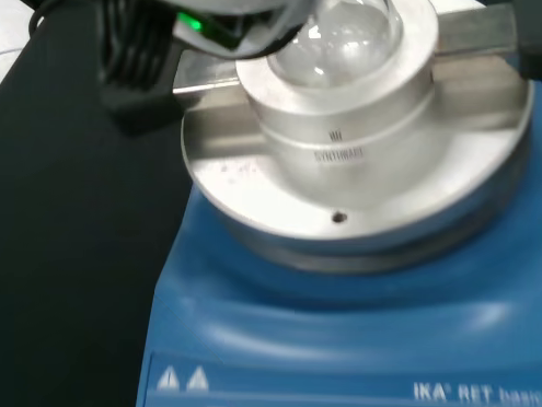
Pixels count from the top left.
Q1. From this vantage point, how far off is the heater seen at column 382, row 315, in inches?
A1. About 10.5 inches.

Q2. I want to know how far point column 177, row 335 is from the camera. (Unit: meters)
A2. About 0.285 meters.

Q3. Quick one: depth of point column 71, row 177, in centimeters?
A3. About 41.0 centimeters.

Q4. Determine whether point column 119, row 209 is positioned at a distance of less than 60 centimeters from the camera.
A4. Yep.

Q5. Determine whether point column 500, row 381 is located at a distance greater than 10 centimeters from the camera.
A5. Yep.

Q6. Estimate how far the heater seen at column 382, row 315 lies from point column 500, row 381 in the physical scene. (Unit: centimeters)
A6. About 5.0 centimeters.

